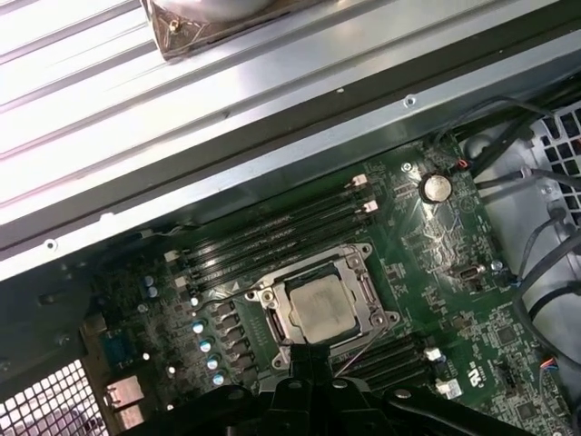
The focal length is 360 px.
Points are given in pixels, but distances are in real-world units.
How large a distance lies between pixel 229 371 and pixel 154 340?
62mm

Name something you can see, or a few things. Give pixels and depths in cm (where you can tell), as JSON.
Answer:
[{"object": "cpu cover", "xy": [359, 268], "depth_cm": 26.8}, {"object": "thin wire lever", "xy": [367, 345]}]

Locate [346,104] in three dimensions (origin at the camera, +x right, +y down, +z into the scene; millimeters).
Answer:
(20, -41, 126)

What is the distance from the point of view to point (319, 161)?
212mm

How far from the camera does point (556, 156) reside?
0.877ft

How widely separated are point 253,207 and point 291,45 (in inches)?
5.65

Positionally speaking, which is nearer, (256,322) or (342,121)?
(342,121)

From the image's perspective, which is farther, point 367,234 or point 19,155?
point 19,155

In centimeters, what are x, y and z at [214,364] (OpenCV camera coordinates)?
(-5.5, 10.6, 26.6)

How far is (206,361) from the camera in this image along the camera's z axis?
26.7 cm

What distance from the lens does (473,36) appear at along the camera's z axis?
12.6cm

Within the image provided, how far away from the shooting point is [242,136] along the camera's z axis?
0.414 ft

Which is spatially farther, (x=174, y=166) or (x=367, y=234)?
(x=367, y=234)

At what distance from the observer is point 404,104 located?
12.7 centimetres

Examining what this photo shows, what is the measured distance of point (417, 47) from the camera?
0.984 feet

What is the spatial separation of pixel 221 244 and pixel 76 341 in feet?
0.38

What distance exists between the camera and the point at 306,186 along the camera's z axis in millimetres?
274

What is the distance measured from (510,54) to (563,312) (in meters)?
0.25
